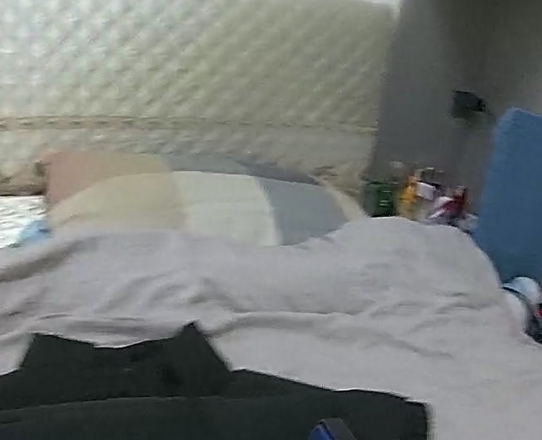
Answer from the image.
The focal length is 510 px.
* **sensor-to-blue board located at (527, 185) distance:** 42.5 inches.
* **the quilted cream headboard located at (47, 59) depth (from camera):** 37.9 inches.
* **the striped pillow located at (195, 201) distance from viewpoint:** 35.6 inches.
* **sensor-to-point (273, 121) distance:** 48.0 inches.
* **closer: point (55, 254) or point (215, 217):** Point (55, 254).
